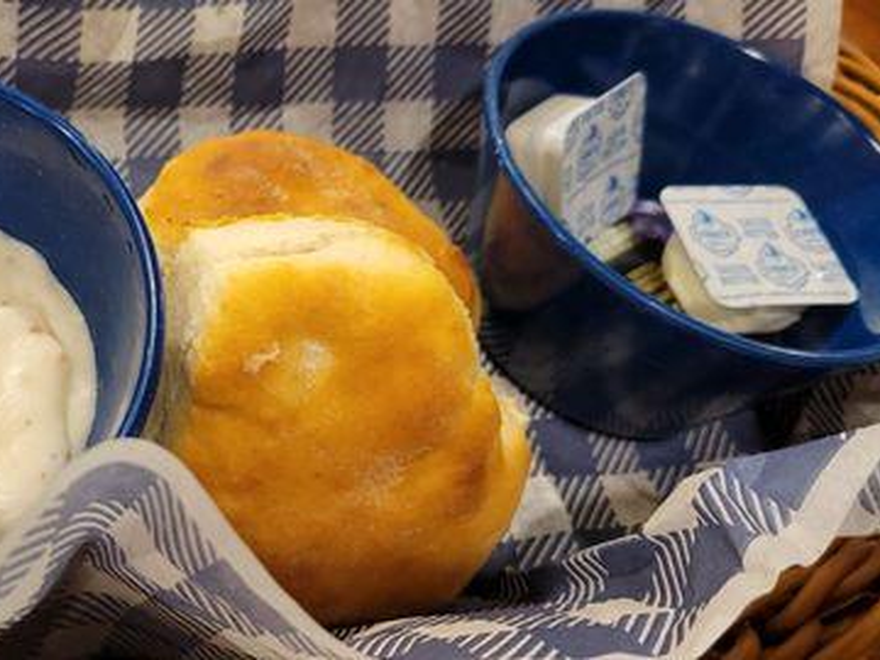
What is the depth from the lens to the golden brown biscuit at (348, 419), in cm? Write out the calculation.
Edges: (333, 217), (333, 625)
Physical size parallel to the image plane ≈ 6.6 cm
Size in pixels = 625 - 217 = 408 px
Focal length ≈ 1770 px
Depth = focal length * physical size / size in pixels = 1770 * 6.6 / 408 = 28.6 cm
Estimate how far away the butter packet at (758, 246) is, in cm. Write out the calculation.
Edges: (661, 191), (857, 299)
Physical size parallel to the image plane ≈ 4.4 cm
Size in pixels = sqrt((857 - 661)^2 + (299 - 191)^2) = 224 px
Depth = focal length * physical size / size in pixels = 1770 * 4.4 / 224 = 34.8 cm
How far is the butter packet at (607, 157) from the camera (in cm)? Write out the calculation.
Edges: (640, 71), (583, 242)
Physical size parallel to the image plane ≈ 3.6 cm
Size in pixels = sqrt((640 - 583)^2 + (242 - 71)^2) = 180 px
Depth = focal length * physical size / size in pixels = 1770 * 3.6 / 180 = 35.4 cm
